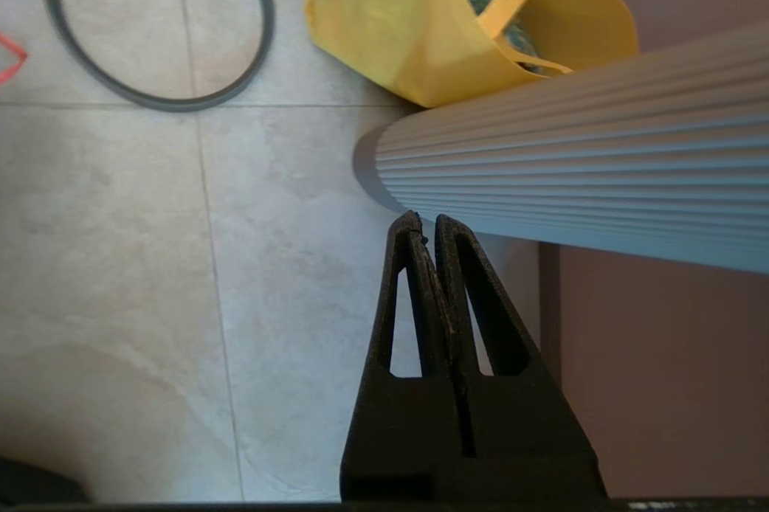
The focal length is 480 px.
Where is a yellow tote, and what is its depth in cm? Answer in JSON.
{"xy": [423, 46], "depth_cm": 52.0}
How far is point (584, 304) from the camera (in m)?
0.822
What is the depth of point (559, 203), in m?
0.367
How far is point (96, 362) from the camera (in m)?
0.602
